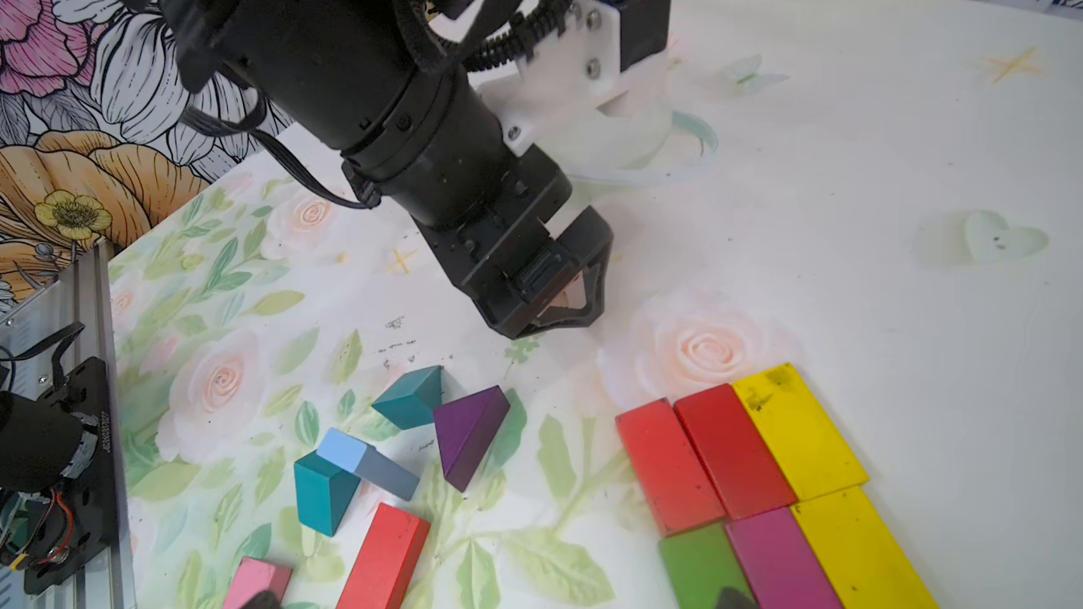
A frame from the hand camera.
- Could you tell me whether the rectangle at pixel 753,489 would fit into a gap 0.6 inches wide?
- No.
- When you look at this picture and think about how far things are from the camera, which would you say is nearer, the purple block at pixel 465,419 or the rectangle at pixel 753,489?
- The rectangle.
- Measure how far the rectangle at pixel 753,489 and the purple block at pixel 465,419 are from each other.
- 14.6 centimetres.
